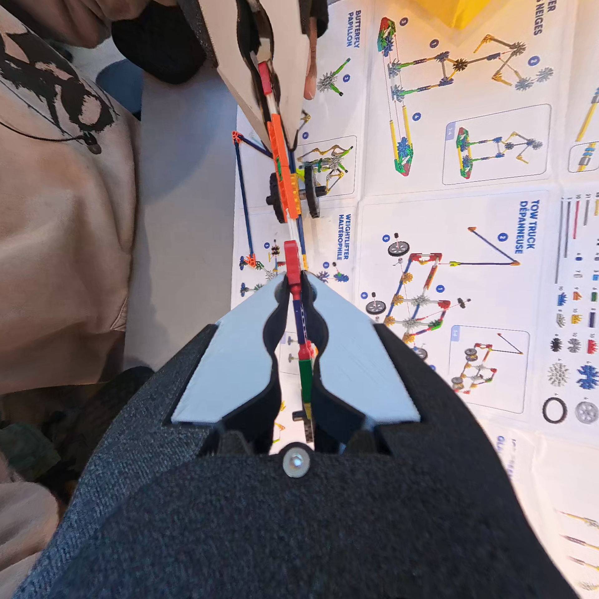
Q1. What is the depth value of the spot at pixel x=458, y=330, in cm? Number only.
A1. 21.4

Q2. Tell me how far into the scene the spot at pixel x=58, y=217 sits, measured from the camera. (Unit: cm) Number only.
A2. 27.4

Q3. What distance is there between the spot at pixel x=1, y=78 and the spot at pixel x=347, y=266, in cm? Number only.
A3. 38.3

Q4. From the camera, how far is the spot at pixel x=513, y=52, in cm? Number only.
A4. 19.2

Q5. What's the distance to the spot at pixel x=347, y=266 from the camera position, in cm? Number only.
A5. 24.8

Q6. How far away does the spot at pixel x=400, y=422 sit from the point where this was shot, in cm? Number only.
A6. 6.3

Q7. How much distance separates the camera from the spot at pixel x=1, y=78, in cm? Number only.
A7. 24.4

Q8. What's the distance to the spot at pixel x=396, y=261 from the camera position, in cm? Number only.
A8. 23.0

